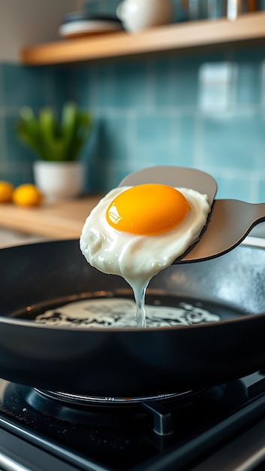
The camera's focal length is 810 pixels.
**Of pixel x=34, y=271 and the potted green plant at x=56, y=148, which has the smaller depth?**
pixel x=34, y=271

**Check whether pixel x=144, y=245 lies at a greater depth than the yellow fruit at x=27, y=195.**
No

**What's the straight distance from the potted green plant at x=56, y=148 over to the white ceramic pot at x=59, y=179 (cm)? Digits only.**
7.4

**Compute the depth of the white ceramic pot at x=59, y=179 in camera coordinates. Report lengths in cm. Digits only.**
195.6

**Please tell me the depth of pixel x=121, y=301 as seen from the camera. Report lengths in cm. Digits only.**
129.0

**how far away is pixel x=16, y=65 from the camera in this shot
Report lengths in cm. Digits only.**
203.9

